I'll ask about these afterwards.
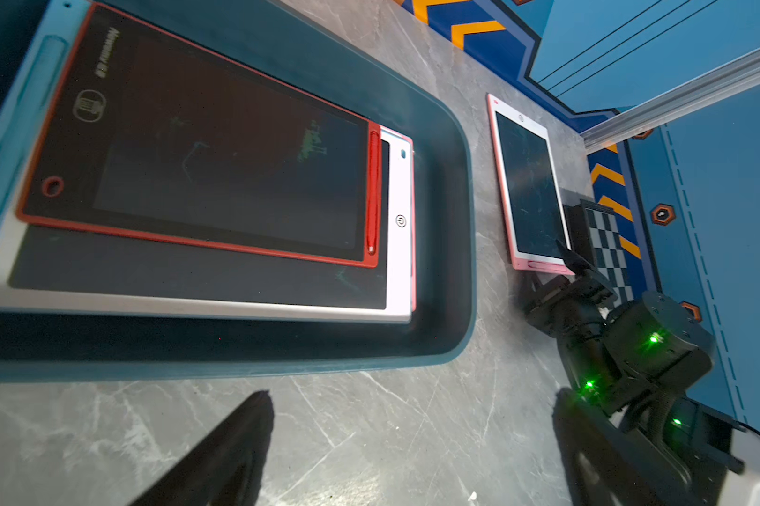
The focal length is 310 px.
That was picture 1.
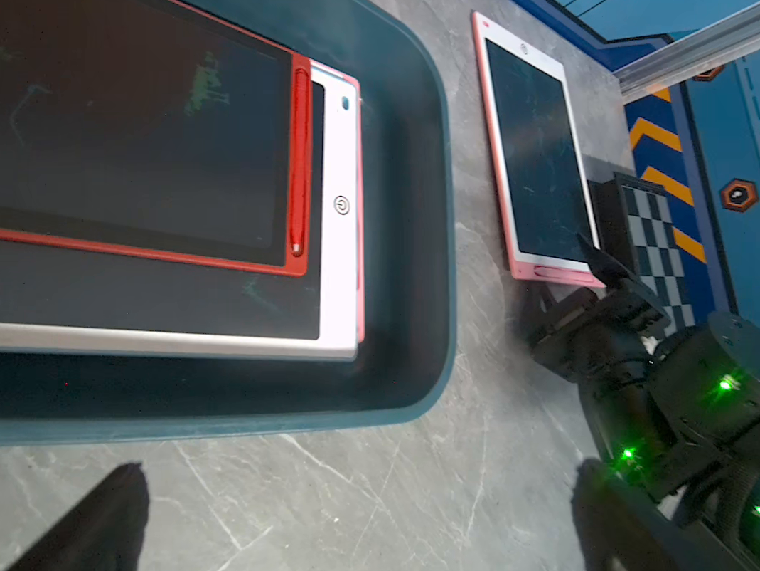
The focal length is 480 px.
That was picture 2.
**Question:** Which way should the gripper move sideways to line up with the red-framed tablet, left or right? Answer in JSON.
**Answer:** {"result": "left"}

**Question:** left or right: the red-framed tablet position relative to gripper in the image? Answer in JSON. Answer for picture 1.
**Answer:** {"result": "left"}

